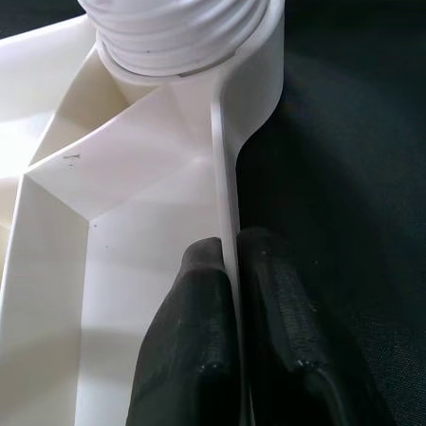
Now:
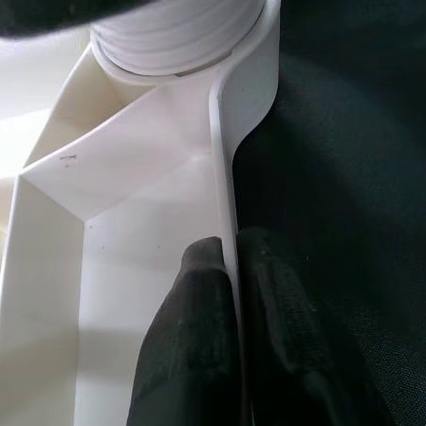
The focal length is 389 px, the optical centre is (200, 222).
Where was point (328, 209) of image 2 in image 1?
[331, 210]
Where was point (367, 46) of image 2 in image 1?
[373, 48]
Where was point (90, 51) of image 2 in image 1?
[95, 51]
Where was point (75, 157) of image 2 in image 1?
[79, 156]
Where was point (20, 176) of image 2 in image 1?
[25, 175]
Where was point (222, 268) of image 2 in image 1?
on the gripper
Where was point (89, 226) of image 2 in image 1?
[93, 225]
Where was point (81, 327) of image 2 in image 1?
[83, 326]
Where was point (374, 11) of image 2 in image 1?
[380, 13]
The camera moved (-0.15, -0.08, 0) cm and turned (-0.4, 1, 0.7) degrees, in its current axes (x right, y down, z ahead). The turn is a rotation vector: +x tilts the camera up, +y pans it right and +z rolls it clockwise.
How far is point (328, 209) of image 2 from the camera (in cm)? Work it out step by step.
In image 1: (331, 210)
Lens distortion: small
Corrected for the turn = (331, 210) rotated by (0.4, -1, -0.7) degrees = (323, 206)
Parallax in x = 323 - 328 = -5 px, too small to triangulate
Depth by eye ≈ 11.4 cm
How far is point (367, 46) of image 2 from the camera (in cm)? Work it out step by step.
In image 1: (373, 48)
Lens distortion: small
Corrected for the turn = (373, 48) rotated by (0.4, -1, -0.7) degrees = (363, 44)
Parallax in x = 363 - 367 = -4 px, too small to triangulate
Depth by eye ≈ 13.1 cm
